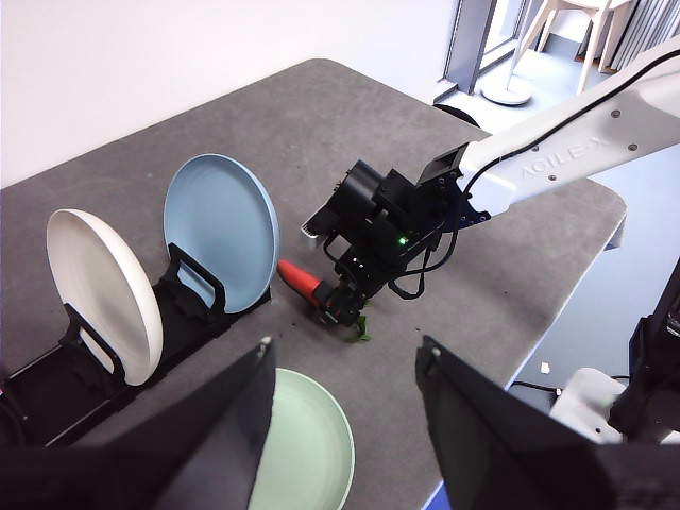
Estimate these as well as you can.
The TCP reaches the green plate at (305, 472) after a tool-frame translation of 4.4 cm to the left, 31.4 cm down and 27.7 cm forward.
